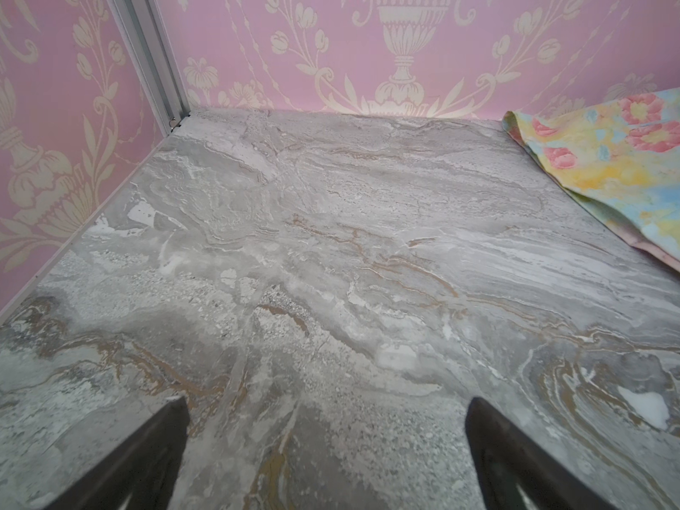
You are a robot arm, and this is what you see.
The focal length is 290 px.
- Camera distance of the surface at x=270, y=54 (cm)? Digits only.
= 37
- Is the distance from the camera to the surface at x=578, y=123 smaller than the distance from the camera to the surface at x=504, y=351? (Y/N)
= N
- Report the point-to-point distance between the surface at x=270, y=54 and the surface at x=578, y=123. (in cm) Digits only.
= 37
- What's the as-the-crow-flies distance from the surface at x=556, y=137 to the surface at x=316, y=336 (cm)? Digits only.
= 33
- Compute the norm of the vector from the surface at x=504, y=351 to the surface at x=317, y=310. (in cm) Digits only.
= 11
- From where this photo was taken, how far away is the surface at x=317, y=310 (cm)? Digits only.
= 19
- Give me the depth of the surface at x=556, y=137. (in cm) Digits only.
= 32
